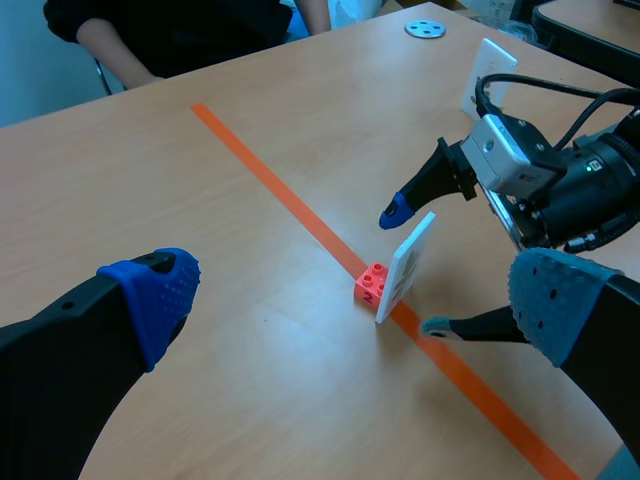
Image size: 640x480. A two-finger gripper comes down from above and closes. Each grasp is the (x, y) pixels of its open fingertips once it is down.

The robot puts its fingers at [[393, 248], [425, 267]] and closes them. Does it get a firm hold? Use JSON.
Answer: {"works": true}

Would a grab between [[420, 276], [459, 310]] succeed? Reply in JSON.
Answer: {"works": false, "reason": "misses"}

